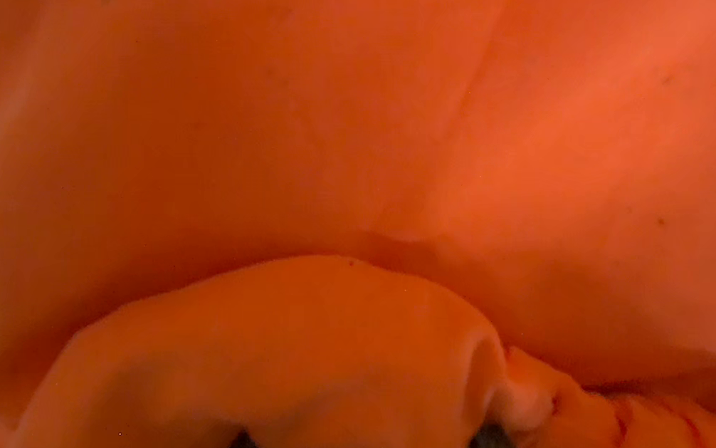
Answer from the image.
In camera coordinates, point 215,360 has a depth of 0.078m.
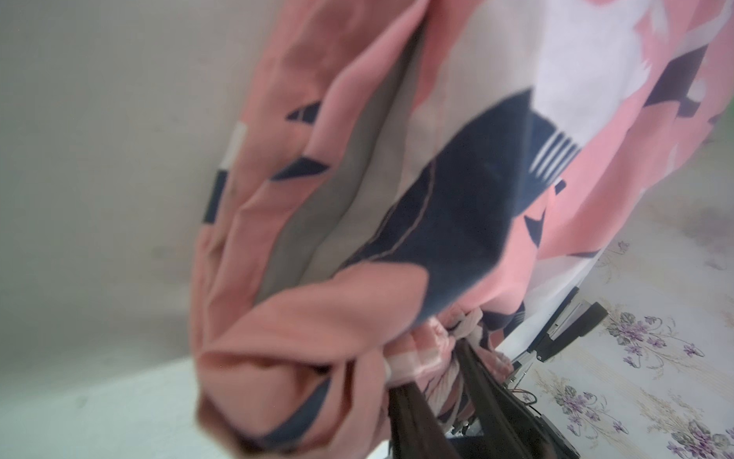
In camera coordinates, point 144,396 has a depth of 0.078m.
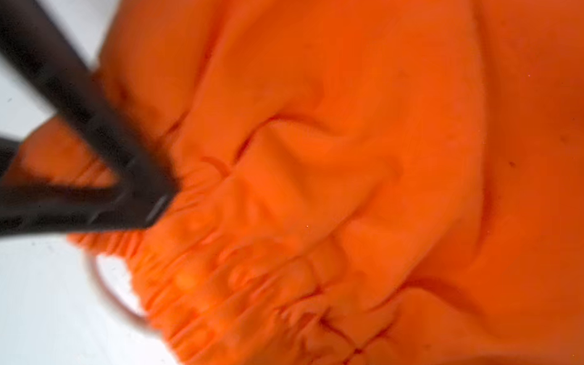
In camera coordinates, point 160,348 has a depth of 0.185m.
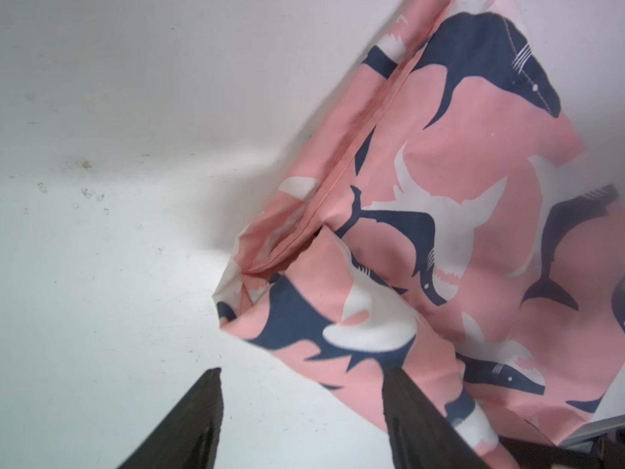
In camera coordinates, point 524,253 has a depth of 0.223m.
